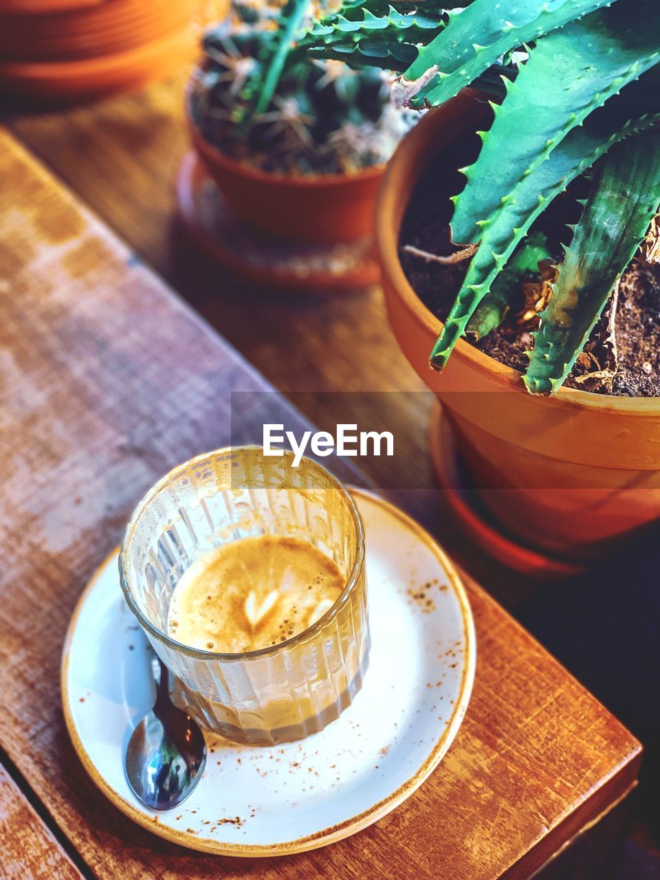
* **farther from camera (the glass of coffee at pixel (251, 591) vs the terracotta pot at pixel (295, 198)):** terracotta pot
